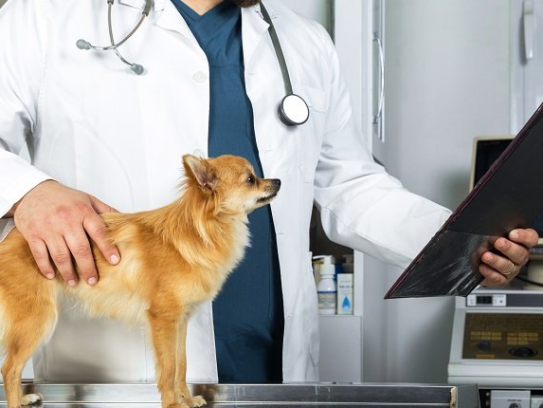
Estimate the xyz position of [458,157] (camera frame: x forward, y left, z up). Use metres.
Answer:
(2.53, -0.62, 0.15)

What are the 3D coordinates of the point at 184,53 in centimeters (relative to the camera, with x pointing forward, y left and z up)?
(116, 13, 23)

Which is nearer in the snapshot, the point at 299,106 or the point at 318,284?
the point at 299,106

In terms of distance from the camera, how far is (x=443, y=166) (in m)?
2.54

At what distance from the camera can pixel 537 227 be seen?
195 centimetres

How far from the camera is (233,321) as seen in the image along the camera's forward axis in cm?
120

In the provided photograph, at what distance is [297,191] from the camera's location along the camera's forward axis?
1273 millimetres

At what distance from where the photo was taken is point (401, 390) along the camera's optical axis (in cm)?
91

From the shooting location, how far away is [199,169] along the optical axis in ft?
2.81

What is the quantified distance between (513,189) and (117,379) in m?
0.61

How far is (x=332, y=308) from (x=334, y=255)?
0.20 m

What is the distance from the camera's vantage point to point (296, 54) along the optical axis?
52.5 inches

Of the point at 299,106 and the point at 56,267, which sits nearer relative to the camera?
the point at 56,267

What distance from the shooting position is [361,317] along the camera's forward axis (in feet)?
6.07

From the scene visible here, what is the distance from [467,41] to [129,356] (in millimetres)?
1826

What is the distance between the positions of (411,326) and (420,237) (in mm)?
1379

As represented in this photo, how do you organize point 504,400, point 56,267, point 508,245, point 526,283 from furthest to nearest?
point 526,283
point 504,400
point 508,245
point 56,267

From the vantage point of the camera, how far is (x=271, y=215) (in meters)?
1.23

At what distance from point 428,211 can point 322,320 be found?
70cm

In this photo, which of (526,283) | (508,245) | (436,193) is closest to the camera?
(508,245)

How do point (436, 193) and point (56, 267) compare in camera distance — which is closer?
point (56, 267)

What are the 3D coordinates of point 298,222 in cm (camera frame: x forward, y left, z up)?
(128, -4, -3)

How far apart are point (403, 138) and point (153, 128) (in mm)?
1559
